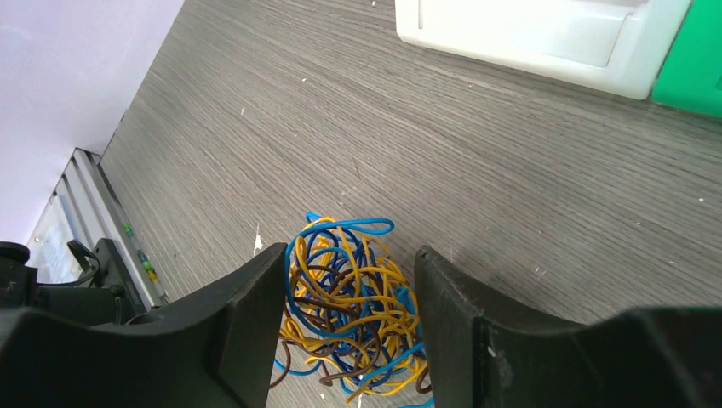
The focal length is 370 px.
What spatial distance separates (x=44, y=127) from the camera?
0.49 meters

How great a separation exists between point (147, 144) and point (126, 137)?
2.47 inches

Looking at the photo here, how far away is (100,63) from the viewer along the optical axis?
492mm

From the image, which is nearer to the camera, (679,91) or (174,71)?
(679,91)

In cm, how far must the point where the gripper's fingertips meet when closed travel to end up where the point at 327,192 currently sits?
9.8

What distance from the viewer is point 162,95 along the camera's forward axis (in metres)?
0.41

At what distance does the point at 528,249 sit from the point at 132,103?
481mm

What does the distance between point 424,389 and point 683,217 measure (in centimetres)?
13.0

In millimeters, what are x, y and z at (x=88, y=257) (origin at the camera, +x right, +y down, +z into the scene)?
(-284, 52, 385)

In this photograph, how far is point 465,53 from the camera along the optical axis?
0.18m

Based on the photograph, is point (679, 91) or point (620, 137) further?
point (620, 137)

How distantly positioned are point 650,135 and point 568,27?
57mm

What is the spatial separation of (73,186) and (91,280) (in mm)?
197

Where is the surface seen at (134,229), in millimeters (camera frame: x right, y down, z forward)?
(-229, 21, 378)

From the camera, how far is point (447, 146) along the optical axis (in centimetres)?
20.1

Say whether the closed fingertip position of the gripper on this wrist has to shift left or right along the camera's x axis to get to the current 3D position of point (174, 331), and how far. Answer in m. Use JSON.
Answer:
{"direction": "left", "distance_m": 0.026}

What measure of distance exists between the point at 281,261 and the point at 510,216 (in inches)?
4.34

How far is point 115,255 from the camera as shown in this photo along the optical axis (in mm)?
376

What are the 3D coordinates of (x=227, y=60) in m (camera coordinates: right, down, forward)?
(-0.123, -0.141, 0.350)

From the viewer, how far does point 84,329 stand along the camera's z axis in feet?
0.14

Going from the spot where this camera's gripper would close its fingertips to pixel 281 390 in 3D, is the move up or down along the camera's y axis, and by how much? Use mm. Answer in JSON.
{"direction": "down", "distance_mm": 95}

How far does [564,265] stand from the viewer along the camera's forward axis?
0.516ft

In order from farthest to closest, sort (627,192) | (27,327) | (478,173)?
(478,173) > (627,192) > (27,327)

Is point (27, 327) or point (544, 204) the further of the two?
point (544, 204)

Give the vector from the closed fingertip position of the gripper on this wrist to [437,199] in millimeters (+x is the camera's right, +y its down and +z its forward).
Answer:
(46, -23, 48)

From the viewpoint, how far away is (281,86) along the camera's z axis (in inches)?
11.60

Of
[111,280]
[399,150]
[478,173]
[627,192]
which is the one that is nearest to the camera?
[627,192]
